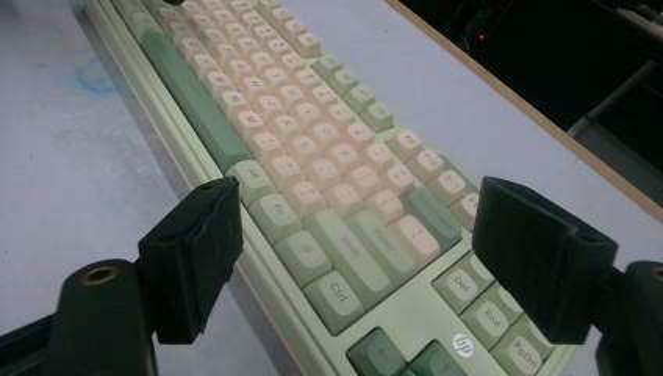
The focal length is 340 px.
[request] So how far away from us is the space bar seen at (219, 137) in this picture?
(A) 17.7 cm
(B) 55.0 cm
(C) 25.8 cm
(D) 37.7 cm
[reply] (A) 17.7 cm
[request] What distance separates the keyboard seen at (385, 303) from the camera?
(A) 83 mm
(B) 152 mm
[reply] (B) 152 mm
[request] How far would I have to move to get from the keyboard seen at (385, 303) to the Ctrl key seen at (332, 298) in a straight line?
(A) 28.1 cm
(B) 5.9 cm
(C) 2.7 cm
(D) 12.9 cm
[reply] (C) 2.7 cm
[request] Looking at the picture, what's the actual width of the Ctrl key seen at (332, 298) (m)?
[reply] 0.017 m
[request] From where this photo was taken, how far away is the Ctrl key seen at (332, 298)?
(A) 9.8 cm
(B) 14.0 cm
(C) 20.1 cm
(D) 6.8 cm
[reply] (B) 14.0 cm
